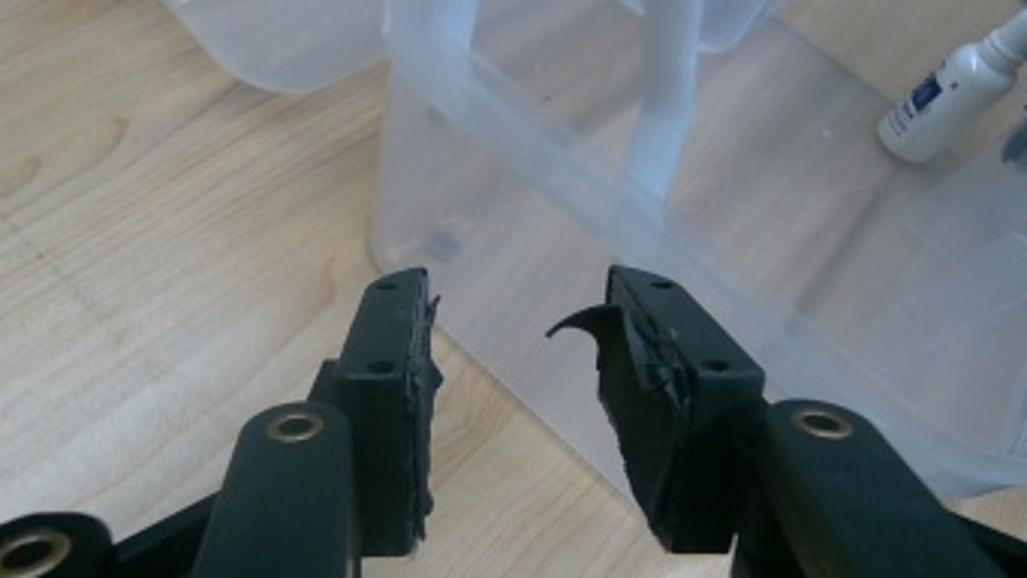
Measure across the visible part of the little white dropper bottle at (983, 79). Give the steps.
Actual size ≈ 2.7 cm
Edges: (958, 51), (998, 96)
Apparent size = √((998 − 958)² + (96 − 51)²) = 60 px
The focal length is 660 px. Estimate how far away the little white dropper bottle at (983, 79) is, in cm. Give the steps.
Depth = focal length × actual size ÷ apparent size = 660 × 2.7 ÷ 60 = 29.7 cm
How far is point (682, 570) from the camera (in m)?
0.209
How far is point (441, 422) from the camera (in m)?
0.215
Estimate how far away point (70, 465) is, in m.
0.184
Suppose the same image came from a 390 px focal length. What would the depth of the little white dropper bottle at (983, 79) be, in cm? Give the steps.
Depth = focal length × actual size ÷ apparent size = 390 × 2.7 ÷ 60 = 17.6 cm
